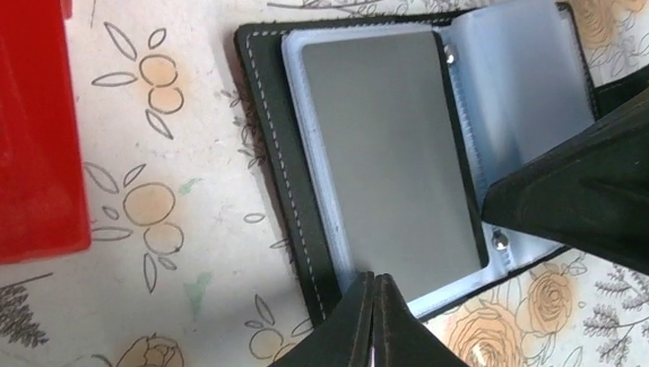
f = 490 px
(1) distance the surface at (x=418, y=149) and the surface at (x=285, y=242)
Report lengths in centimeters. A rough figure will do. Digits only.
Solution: 5
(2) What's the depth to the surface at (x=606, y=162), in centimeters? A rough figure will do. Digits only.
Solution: 14
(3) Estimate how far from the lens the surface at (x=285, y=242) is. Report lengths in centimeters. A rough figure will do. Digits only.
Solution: 15
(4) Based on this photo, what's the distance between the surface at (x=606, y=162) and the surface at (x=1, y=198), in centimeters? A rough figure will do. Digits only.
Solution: 15
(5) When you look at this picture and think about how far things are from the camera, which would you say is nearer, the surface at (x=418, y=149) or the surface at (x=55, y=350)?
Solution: surface at (x=55, y=350)
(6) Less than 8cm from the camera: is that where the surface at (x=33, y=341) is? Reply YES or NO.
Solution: NO
